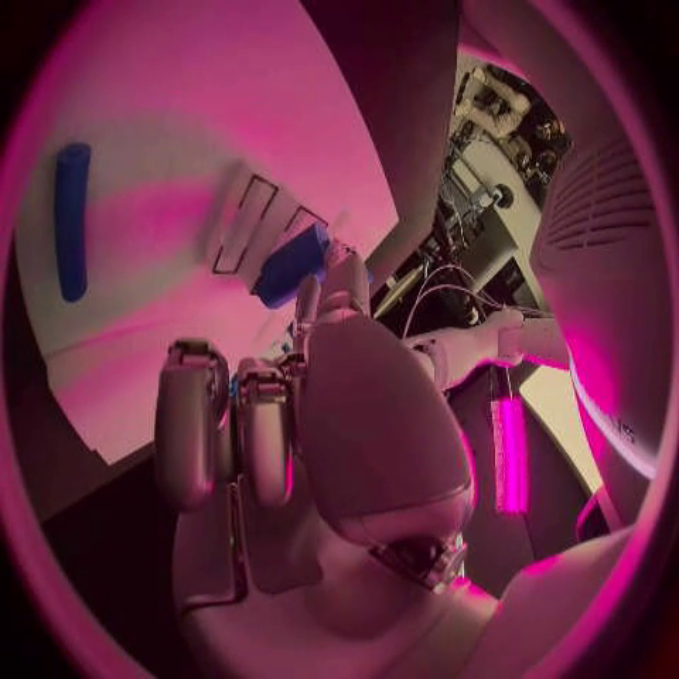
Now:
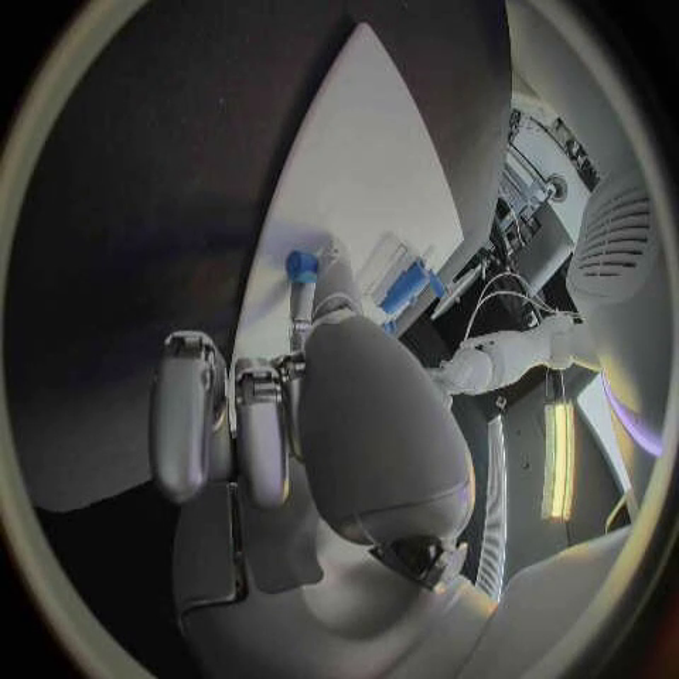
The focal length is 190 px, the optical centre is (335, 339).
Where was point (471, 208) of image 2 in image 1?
[407, 177]
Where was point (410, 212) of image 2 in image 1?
[285, 136]
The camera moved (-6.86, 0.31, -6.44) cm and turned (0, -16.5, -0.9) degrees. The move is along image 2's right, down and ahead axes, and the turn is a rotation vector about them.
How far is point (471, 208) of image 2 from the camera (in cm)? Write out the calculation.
Match in image 1: (407, 177)
Lens distortion: too large to triangulate
Depth by eye ≈ 22.4 cm
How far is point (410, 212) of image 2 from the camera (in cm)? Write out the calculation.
Match in image 1: (285, 136)
Lens distortion: too large to triangulate
Depth by eye ≈ 14.5 cm
